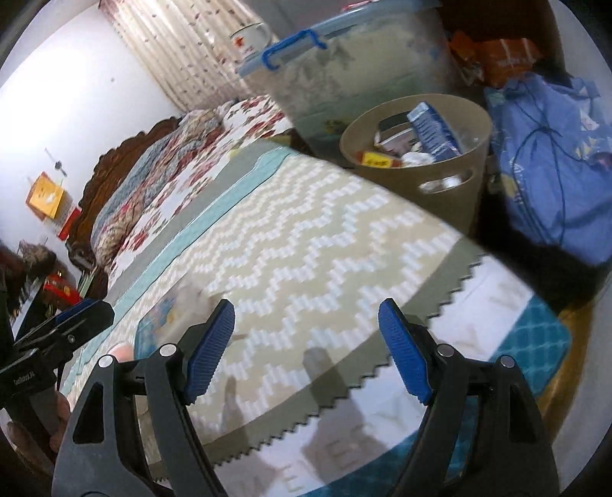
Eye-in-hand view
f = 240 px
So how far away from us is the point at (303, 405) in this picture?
Depth: 12 centimetres.
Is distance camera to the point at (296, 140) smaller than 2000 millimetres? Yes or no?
Yes.
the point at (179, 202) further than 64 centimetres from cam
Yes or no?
Yes.
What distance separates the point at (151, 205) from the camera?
Looks like 123 centimetres.
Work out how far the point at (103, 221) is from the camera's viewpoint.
It's 142 centimetres away.
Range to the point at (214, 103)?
It's about 161 centimetres away.
